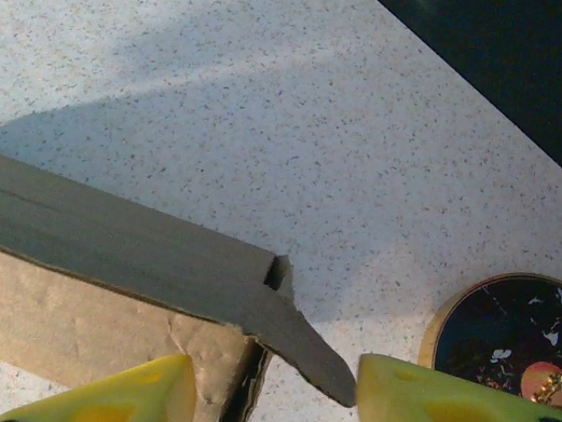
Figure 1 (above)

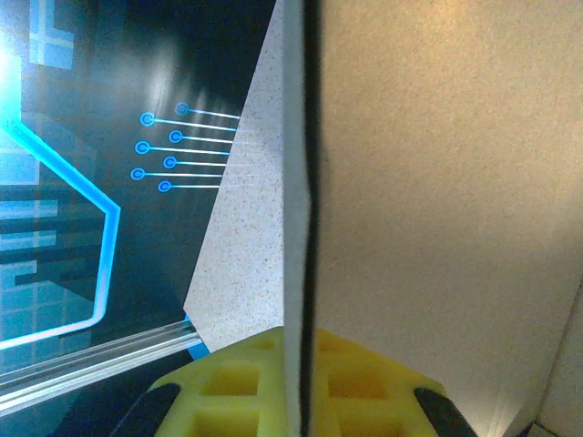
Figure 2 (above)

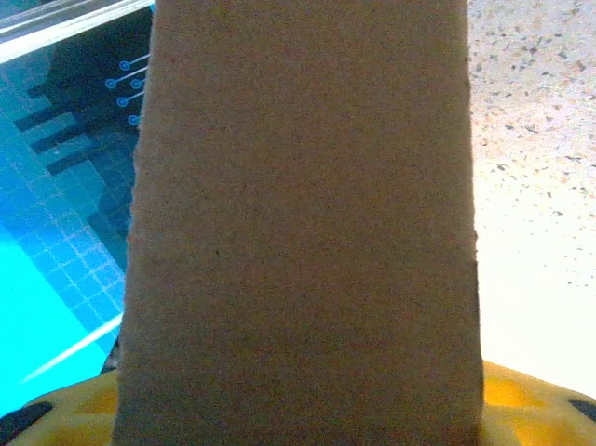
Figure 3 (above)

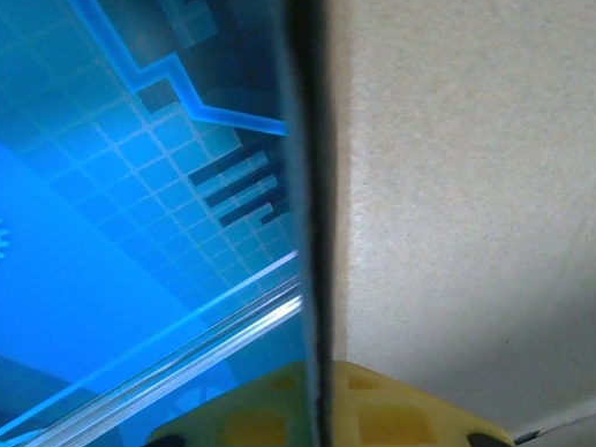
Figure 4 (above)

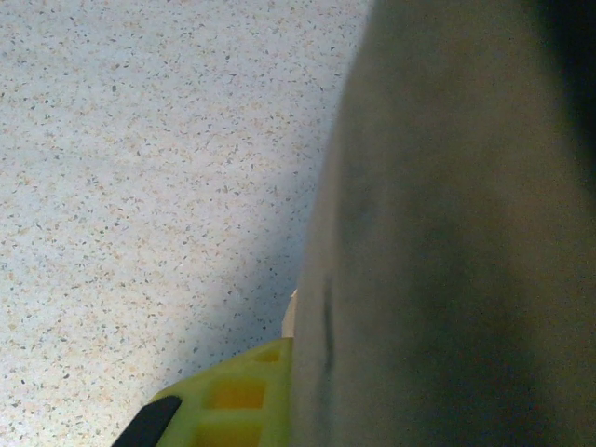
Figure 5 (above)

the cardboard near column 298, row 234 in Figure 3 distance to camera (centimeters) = 5.7
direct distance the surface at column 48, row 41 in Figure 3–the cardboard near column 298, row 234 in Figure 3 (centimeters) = 77.5
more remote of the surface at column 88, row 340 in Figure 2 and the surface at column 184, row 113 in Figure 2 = surface at column 88, row 340 in Figure 2
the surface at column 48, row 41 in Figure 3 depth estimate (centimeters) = 61.8
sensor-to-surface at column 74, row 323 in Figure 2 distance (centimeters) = 52.2
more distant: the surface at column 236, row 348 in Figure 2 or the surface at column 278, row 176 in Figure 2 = surface at column 278, row 176 in Figure 2
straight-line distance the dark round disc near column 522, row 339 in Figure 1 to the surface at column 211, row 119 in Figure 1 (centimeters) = 27.7
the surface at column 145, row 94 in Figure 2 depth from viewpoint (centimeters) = 39.6
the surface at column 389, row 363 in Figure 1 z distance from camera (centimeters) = 8.4
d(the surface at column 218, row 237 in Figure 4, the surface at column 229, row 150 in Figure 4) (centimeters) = 13.6
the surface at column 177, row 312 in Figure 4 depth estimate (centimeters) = 65.0
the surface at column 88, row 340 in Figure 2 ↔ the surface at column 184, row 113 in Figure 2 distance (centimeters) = 39.5
